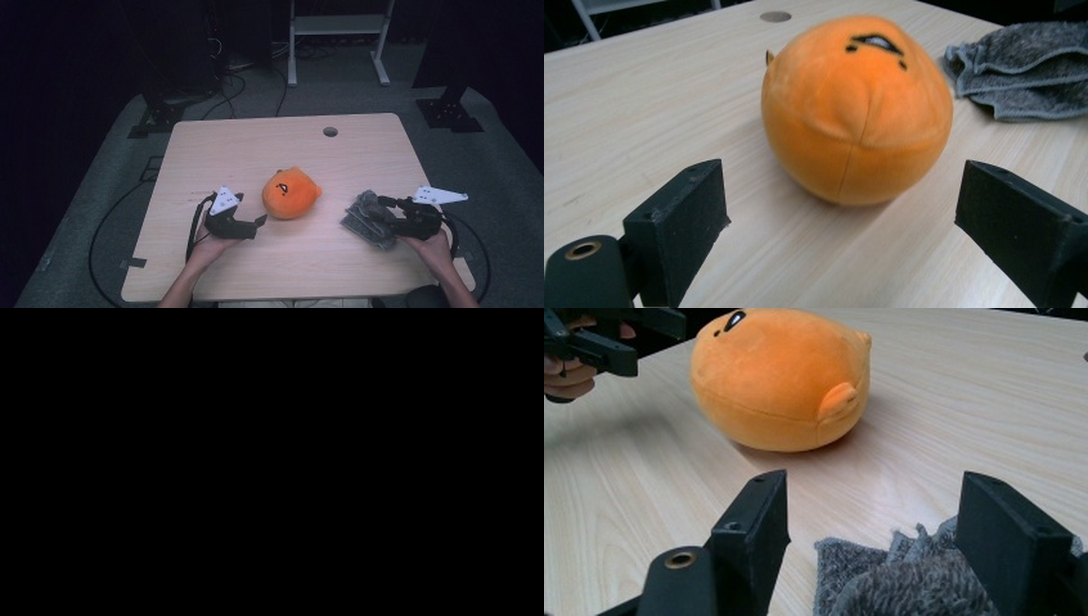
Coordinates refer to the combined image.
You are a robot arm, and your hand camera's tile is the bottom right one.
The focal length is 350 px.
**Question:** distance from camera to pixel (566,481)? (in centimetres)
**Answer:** 32.9 cm

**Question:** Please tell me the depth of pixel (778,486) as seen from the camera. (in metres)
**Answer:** 0.094 m

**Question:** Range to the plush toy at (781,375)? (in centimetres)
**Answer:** 23.5 cm

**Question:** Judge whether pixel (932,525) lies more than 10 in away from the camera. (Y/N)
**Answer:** N

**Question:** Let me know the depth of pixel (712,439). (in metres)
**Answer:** 0.341 m

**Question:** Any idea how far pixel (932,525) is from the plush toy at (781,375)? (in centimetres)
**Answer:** 13.8 cm

